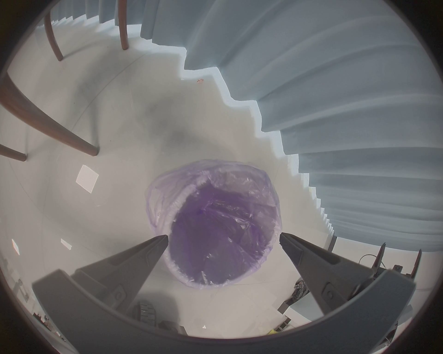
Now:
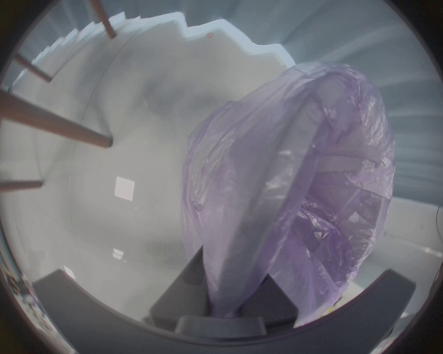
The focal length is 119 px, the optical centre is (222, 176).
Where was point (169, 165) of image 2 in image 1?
[138, 185]
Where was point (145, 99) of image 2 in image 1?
[133, 127]
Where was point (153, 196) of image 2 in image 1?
[120, 205]
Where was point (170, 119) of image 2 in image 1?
[147, 150]
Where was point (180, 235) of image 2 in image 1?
[134, 241]
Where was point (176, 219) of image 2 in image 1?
[134, 228]
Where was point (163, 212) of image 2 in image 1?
[125, 220]
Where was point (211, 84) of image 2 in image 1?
[186, 128]
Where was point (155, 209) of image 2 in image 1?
[120, 216]
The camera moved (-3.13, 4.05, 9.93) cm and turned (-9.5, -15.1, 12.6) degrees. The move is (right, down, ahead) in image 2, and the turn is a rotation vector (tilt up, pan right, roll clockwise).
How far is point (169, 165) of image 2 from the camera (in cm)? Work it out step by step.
Match in image 1: (138, 185)
Lens distortion: too large to triangulate
Depth by eye ≈ 25.4 cm
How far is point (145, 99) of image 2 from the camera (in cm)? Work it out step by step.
Match in image 1: (133, 127)
Lens distortion: too large to triangulate
Depth by eye ≈ 22.0 cm
